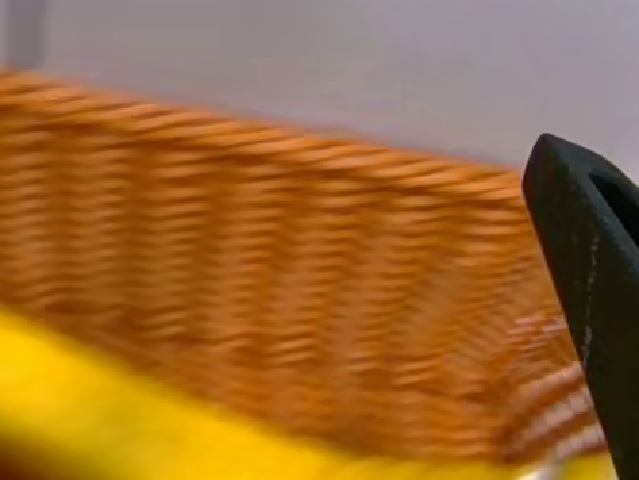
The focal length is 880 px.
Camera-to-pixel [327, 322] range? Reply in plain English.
Looks like 309 mm.

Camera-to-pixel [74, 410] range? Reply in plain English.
Looks like 239 mm.

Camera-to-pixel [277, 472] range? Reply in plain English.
Looks like 248 mm.

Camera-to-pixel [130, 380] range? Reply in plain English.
Looks like 247 mm.

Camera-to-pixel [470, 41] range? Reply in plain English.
Looks like 254 mm.

